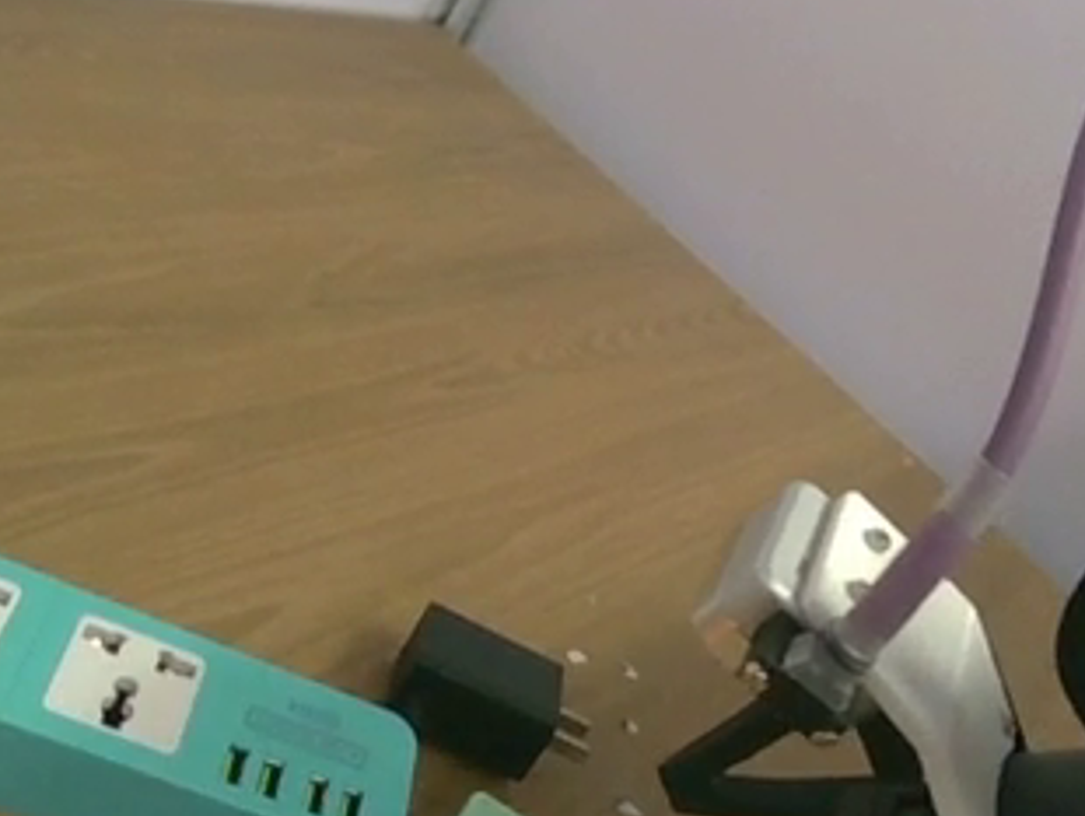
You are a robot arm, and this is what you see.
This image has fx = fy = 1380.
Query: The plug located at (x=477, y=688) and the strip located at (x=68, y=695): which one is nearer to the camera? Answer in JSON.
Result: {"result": "strip"}
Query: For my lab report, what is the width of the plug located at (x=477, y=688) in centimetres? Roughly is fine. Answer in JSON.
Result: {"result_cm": 4}
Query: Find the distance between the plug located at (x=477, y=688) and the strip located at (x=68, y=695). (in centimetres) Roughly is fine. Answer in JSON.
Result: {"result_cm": 12}
